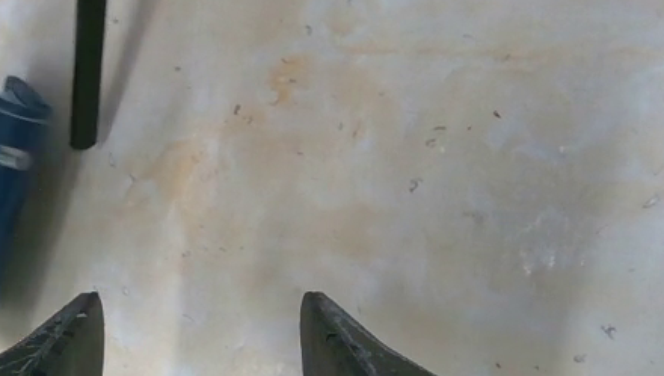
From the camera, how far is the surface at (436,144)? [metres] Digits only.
0.173
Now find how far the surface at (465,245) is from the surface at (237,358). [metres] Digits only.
0.075
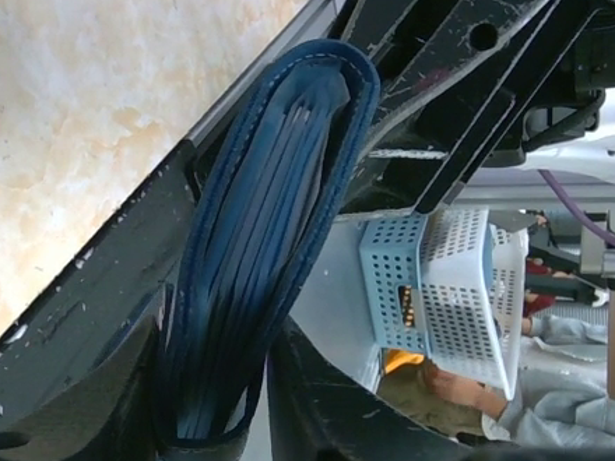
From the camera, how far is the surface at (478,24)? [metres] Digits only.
0.181
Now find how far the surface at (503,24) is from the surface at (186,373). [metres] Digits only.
0.134
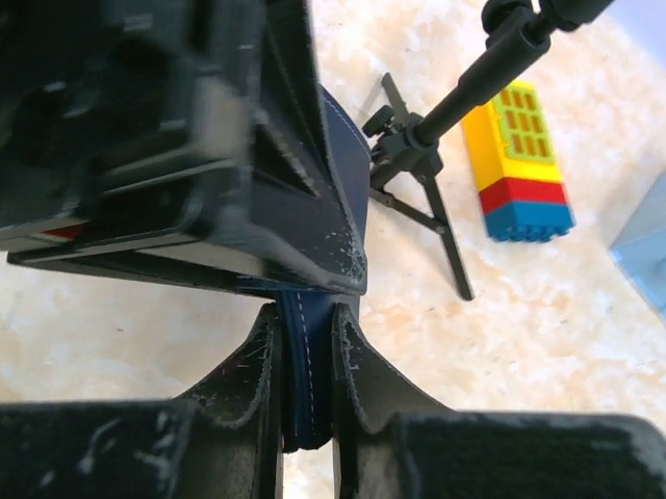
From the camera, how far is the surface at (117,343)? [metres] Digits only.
0.227
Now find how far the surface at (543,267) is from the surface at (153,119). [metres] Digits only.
0.382
